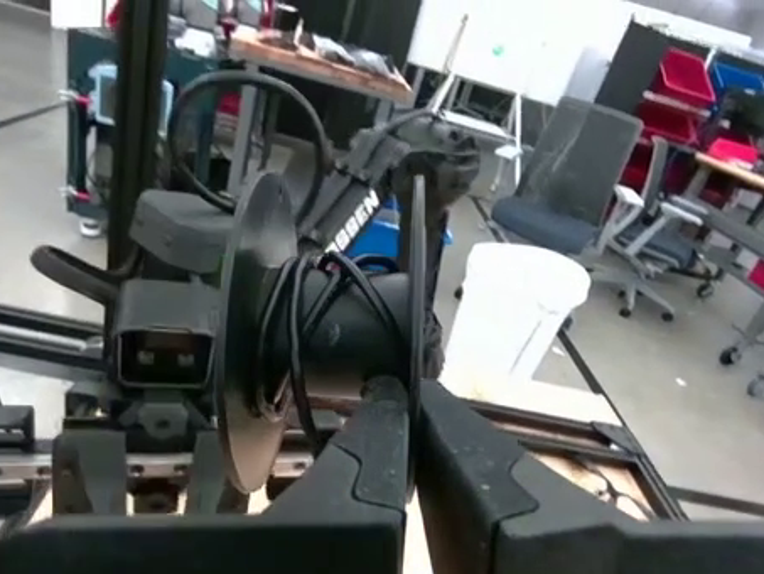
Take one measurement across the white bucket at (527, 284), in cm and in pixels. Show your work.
Actual span: about 36.5 cm
Edge pixels: (459, 308), (557, 332)
Apparent span = sqrt((557 - 459)^2 + (332 - 308)^2) = 101 px
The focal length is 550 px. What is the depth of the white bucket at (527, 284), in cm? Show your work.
Distance from the camera = focal length * actual span / apparent span = 550 * 36.5 / 101 = 198.8 cm
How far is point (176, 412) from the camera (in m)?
0.270
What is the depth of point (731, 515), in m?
2.032
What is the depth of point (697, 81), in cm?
402.0
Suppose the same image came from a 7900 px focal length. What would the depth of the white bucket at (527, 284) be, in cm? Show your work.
Distance from the camera = focal length * actual span / apparent span = 7900 * 36.5 / 101 = 2855.0 cm
